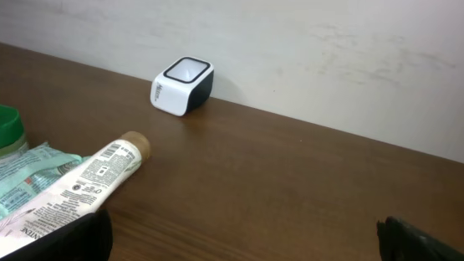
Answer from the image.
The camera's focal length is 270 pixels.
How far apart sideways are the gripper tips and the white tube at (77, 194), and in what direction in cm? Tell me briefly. Approximately 17.0 cm left.
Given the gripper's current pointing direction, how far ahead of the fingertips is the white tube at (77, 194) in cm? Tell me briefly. Around 15.6 cm to go.
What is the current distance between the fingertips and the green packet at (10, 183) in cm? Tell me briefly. Something like 28.9 cm.
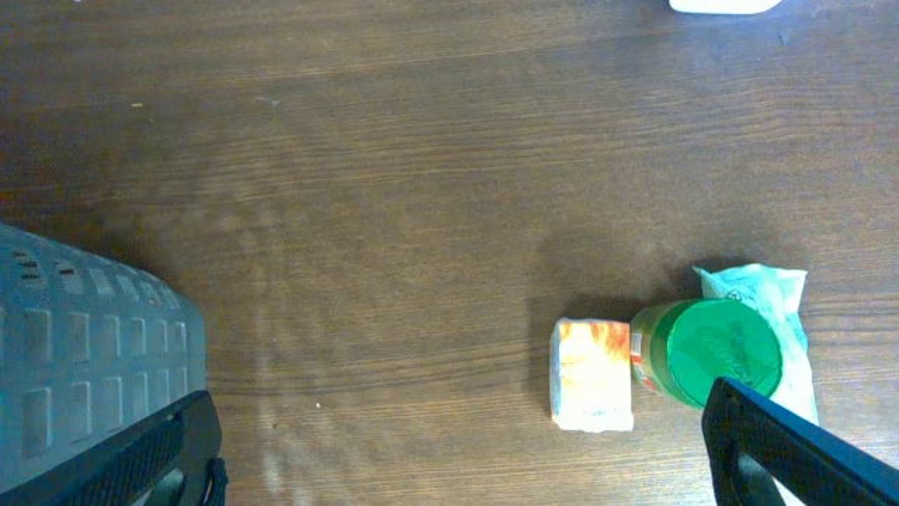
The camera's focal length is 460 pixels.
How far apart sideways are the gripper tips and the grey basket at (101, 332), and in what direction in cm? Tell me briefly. Approximately 18.5 cm left.
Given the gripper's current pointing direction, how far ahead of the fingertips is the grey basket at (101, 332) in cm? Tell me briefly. Around 12.6 cm to go.
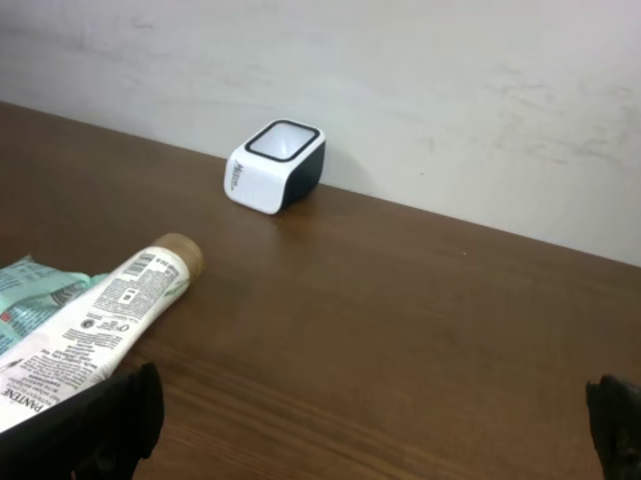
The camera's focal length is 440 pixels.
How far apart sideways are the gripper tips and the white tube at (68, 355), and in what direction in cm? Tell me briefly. Approximately 18.5 cm left.
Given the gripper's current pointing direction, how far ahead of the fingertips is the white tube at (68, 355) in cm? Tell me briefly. Around 13.9 cm to go.
